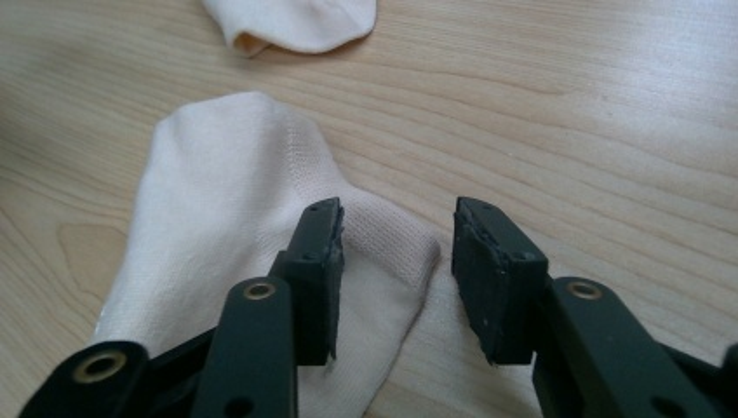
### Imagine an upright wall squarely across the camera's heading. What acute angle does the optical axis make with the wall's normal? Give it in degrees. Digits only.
58

